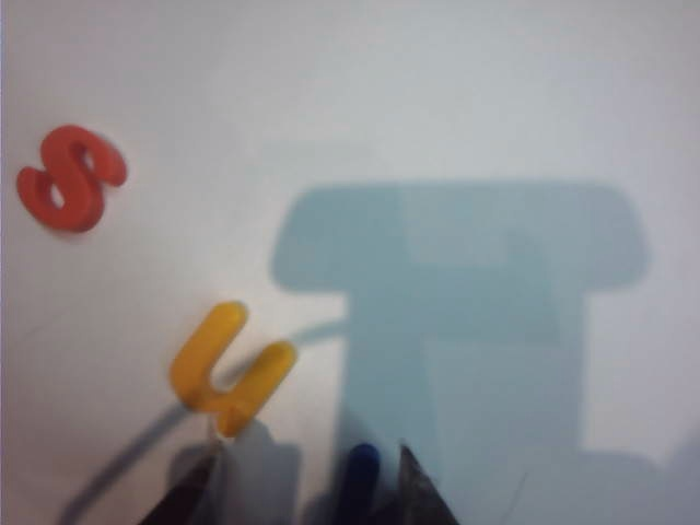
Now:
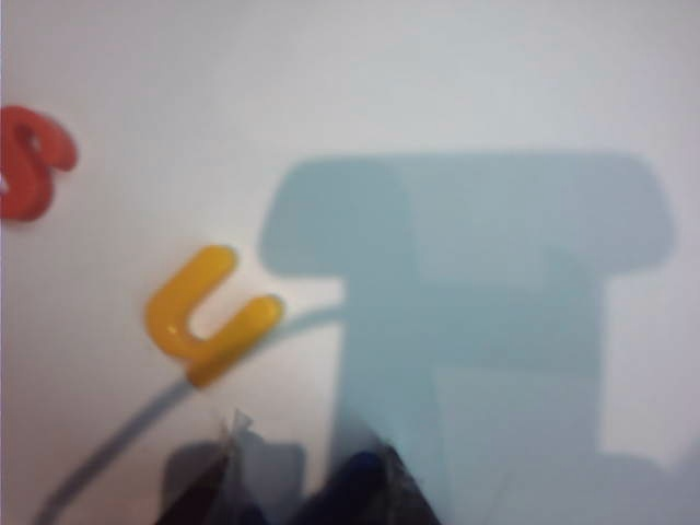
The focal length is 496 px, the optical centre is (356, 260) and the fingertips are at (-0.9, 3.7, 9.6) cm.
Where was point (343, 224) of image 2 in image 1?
[350, 244]
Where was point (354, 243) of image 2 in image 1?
[359, 262]
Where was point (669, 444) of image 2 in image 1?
[663, 444]
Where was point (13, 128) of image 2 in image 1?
[68, 146]
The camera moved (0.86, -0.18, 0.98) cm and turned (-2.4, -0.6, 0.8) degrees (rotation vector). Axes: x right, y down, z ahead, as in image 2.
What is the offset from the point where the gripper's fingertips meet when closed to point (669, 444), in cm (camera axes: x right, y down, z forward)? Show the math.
Match in image 1: (663, 444)
Lens distortion: small
Without the rotation = (663, 444) rotated by (2.4, 0.6, -0.8) degrees = (668, 418)
Shift in y = 418 − 444 = -26 px
Pixels from centre = 418 − 260 = 158 px
Depth = (focal length × move down − pixels from centre × move ahead) ÷ shift = (496 × (-0.18) − 158 × 0.98) ÷ (-26) = (-89.28 − 154.84) ÷ (-26) = -244.12 ÷ (-26) = 9.4 cm
Right of the camera = (x − centre x) × depth ÷ focal length = (669 − 356) × 9.4 ÷ 496 = 5.9 cm
Down from the camera = (y − centre y) × depth ÷ focal length = (444 − 260) × 9.4 ÷ 496 = 3.5 cm
Offset = (right, down, depth) − fingertips = (5.9, 3.5, 9.4) − (-0.9, 3.7, 9.6) = (6.8, -0.2, -0.2) cm
Would the fingertips close on that exact spot? no
